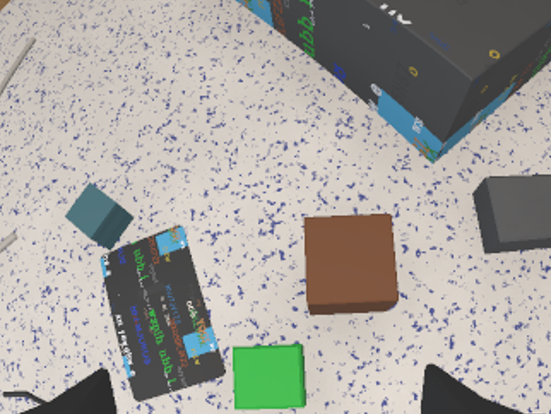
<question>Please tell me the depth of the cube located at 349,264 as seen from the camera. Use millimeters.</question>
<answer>178 mm</answer>
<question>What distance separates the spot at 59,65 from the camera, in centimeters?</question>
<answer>29.9 cm</answer>
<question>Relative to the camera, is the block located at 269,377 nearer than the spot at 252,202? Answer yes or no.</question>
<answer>yes</answer>
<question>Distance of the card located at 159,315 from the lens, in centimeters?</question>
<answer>21.8 cm</answer>
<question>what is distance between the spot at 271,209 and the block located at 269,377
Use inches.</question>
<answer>3.6 in</answer>
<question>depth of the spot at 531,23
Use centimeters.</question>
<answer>16.8 cm</answer>
